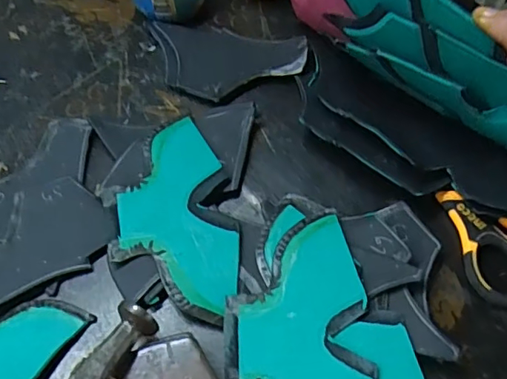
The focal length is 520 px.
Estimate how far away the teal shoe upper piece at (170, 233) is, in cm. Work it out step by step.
Edge pixels: (168, 126), (216, 323)
Actual span ≈ 14.8 cm
Span in pixels = sqrt((216 - 168)^2 + (323 - 126)^2) = 203 px
Distance from the camera = focal length * actual span / span in pixels = 520 * 14.8 / 203 = 37.9 cm
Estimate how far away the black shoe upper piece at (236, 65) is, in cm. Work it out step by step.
Edge pixels: (148, 29), (307, 45)
Actual span ≈ 14.2 cm
Span in pixels = sqrt((307 - 148)^2 + (45 - 29)^2) = 160 px
Distance from the camera = focal length * actual span / span in pixels = 520 * 14.2 / 160 = 46.1 cm
